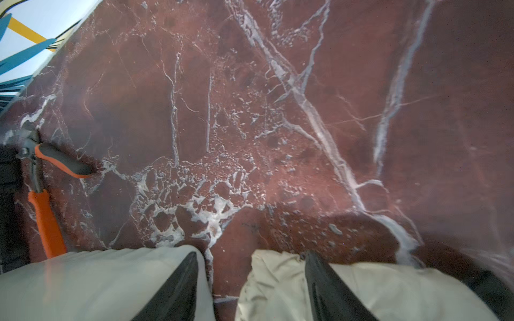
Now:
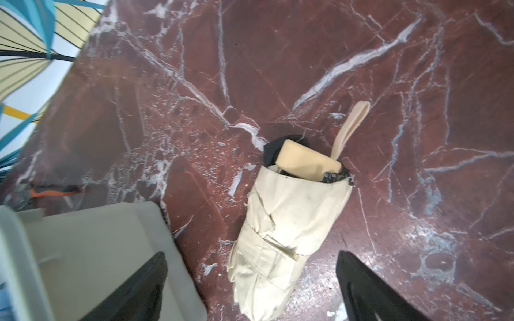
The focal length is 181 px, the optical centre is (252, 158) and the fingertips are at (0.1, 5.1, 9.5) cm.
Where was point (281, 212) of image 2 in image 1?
out of view
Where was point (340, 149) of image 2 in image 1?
out of view
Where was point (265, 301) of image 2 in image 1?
out of view
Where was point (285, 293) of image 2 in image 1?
out of view
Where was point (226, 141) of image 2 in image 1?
[346, 231]
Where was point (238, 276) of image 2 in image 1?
out of view
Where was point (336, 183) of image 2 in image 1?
out of view
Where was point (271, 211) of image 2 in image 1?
out of view
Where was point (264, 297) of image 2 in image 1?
out of view
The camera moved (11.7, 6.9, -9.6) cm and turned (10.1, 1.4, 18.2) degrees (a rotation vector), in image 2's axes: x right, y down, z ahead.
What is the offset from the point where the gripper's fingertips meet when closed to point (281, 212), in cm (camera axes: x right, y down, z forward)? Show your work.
Match in image 1: out of view, so can't triangulate
Estimated depth ≈ 15.2 cm
Right of the camera ≈ 2.4 cm
Down from the camera ≈ 4.3 cm
Offset = (right, down, depth) - fingertips = (2.4, 4.3, 15.2) - (0.1, 5.1, 9.5) = (2.3, -0.8, 5.7) cm
Between the fingers? no
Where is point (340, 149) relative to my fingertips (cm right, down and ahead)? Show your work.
Match in image 1: out of view, so can't triangulate
Estimated depth ≈ 17.9 cm
Right of the camera = (x - centre x) · depth / focal length = (340 - 252) · 17.9 / 181 = 8.7 cm
Down from the camera = (y - centre y) · depth / focal length = (149 - 158) · 17.9 / 181 = -0.9 cm
Offset = (right, down, depth) - fingertips = (8.7, -0.9, 17.9) - (0.1, 5.1, 9.5) = (8.6, -6.0, 8.4) cm
Between the fingers? no
